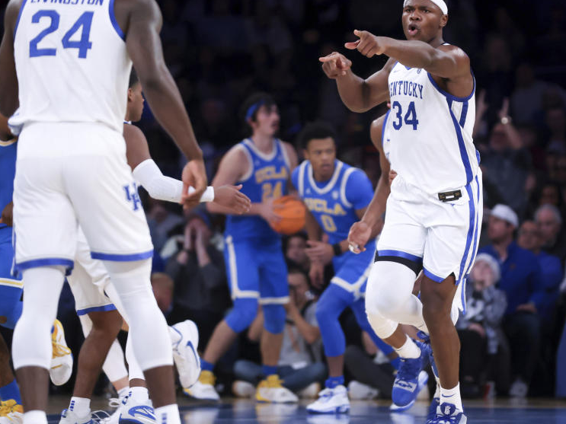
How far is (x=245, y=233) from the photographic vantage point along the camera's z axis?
19.5 meters

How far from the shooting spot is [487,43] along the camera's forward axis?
26.3 meters

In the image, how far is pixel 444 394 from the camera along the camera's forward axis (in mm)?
11109

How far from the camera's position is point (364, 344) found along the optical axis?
19.8m

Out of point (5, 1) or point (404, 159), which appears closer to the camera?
point (404, 159)

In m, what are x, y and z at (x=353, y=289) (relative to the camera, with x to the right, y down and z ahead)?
(0.56, 0.62, 17.42)

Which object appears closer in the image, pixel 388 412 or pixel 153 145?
pixel 388 412

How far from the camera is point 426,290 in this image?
11.1 metres

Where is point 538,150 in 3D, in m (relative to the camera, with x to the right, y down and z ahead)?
(2.79, -0.67, 23.75)

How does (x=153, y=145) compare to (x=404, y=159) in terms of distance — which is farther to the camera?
(x=153, y=145)

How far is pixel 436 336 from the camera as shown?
36.4 ft

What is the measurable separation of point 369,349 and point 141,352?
1135 cm

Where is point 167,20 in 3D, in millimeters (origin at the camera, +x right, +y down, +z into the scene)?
(-1515, -2512, 28502)

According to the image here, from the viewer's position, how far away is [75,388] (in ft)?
38.2

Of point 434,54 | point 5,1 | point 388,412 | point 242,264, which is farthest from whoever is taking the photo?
point 5,1

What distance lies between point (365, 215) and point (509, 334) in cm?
633

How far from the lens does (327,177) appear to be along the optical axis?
18.4 meters

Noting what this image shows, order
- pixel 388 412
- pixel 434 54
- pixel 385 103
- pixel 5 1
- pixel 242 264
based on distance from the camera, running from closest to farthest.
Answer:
1. pixel 434 54
2. pixel 388 412
3. pixel 242 264
4. pixel 385 103
5. pixel 5 1

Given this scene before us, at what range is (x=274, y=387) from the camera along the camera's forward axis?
1931 cm

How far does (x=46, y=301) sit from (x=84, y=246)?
122 inches

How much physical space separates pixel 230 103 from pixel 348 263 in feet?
32.0

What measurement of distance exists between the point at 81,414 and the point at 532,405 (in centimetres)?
657

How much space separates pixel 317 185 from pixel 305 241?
264cm
